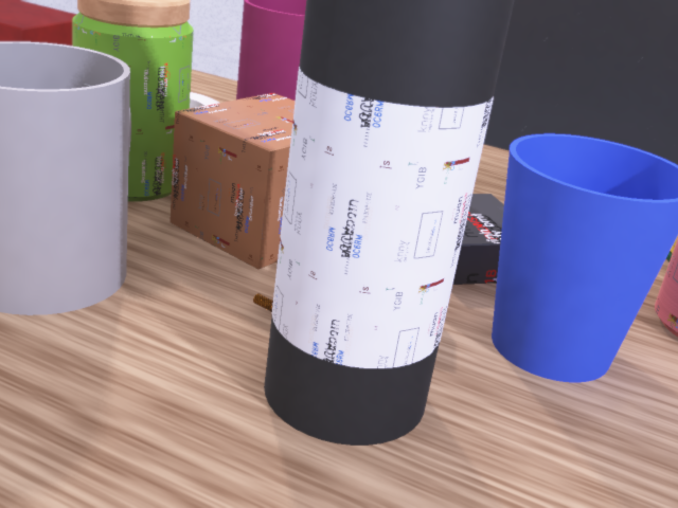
In this photo, of the spot at pixel [85, 39] and the cup at [581, 250], the one closer to the camera is the cup at [581, 250].
Along the camera's viewing axis, the spot at pixel [423, 124] is 11.3 inches out.
The spot at pixel [656, 310] is farther from the camera than the spot at pixel [196, 355] by 3.6 inches.
Of the spot at pixel [122, 198] and the spot at pixel [348, 372], the one farther from the camera is the spot at pixel [122, 198].
